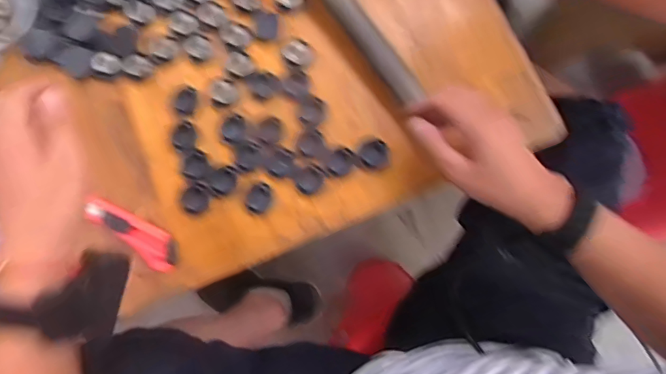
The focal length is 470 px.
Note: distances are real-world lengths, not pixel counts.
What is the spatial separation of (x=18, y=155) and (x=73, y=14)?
0.272m

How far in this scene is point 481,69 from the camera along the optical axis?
494mm

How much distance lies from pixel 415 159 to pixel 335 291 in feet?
1.818

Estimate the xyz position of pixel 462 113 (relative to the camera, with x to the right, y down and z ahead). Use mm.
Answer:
(104, -60, 382)

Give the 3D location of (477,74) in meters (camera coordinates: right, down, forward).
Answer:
(0.150, -0.118, 0.496)

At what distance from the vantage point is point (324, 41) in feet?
1.605

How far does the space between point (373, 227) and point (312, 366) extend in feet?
1.278

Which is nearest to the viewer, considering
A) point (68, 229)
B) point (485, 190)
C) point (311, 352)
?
point (68, 229)

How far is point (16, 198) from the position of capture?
27.5 cm

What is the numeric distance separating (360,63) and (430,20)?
9.7 cm

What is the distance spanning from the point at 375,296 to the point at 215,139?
0.500 meters

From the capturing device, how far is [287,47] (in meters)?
0.494

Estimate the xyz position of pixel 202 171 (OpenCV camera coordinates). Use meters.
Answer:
(-0.136, -0.016, 0.473)

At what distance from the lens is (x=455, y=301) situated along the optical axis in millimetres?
585

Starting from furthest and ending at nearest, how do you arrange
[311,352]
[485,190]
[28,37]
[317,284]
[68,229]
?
[317,284]
[311,352]
[28,37]
[485,190]
[68,229]

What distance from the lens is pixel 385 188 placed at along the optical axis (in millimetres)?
468

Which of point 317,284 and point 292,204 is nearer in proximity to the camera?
point 292,204

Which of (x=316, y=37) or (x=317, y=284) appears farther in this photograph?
(x=317, y=284)

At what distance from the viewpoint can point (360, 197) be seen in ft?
1.550

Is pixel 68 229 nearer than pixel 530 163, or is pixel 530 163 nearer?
pixel 68 229

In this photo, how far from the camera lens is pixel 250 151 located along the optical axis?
475 mm

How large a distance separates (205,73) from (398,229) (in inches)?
23.43

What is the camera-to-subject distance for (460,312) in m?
0.574
